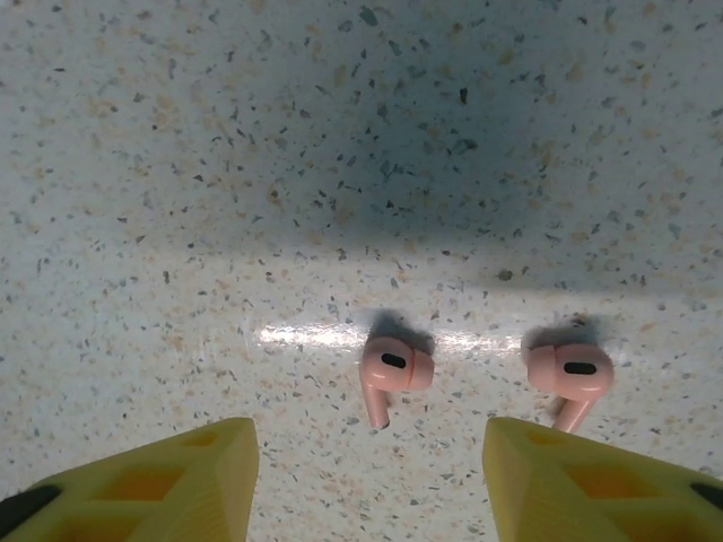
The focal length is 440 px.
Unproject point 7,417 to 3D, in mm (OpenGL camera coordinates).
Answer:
(-146, -58, -179)

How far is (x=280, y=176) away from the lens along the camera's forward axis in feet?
0.403

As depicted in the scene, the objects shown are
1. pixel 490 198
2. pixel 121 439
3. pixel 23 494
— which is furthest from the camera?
pixel 121 439

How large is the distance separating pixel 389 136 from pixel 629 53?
0.187 feet

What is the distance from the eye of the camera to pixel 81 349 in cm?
15.9

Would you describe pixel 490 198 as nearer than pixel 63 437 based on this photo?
Yes

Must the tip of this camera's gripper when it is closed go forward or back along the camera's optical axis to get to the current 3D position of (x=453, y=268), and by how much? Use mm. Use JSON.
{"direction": "forward", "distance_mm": 30}

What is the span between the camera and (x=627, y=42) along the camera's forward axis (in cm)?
9.7

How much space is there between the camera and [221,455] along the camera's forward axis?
0.074 m

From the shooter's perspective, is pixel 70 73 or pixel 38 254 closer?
pixel 70 73

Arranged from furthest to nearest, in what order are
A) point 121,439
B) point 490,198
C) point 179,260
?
point 121,439
point 179,260
point 490,198

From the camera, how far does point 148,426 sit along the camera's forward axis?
0.166 meters

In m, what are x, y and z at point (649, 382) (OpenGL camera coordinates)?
(0.081, -0.030, -0.124)

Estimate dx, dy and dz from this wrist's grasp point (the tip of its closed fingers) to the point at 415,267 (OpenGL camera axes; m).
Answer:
(0.013, 0.037, -0.032)

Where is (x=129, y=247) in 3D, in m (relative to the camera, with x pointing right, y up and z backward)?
(-0.074, 0.009, -0.140)

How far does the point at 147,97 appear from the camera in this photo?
122 millimetres

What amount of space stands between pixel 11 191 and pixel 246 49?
0.093m

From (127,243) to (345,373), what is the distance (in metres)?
0.081

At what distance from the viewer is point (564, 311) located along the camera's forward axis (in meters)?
0.122

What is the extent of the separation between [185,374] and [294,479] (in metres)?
0.055

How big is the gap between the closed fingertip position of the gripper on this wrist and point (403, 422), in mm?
54

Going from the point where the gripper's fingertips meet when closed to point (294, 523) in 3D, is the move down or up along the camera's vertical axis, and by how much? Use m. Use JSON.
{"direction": "down", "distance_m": 0.062}

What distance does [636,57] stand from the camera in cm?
9.8

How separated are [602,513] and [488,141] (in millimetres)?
83

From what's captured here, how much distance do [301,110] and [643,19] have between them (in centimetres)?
8.1

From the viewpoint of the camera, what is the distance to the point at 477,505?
15.1cm
